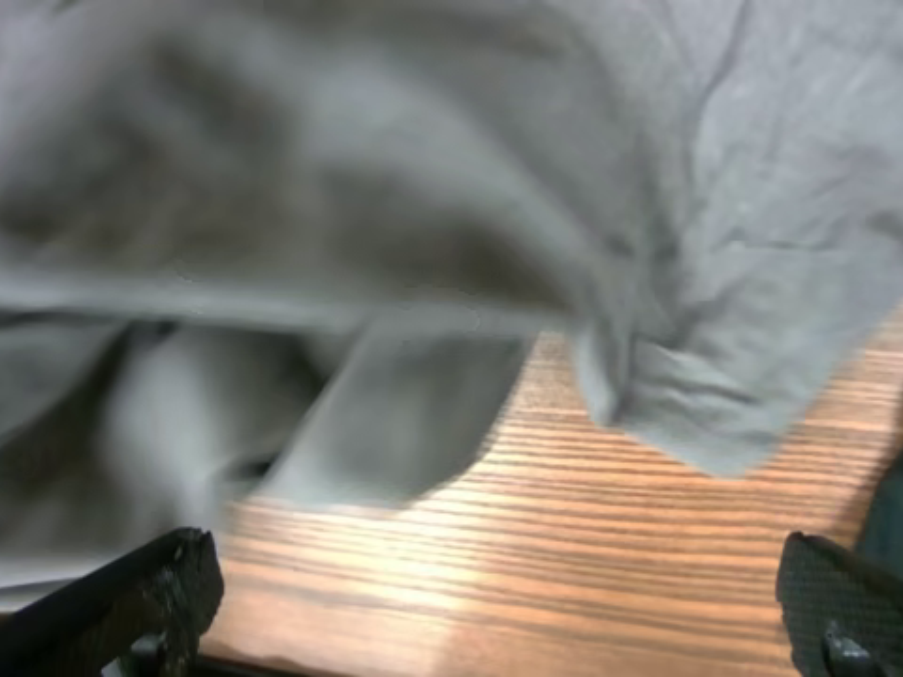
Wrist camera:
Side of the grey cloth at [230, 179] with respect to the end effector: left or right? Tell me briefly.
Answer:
That's left.
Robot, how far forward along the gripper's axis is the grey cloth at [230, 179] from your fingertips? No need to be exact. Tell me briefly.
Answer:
Close to 15 cm.
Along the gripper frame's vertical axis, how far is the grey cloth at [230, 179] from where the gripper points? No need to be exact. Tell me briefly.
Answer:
3 cm up in the tool frame.
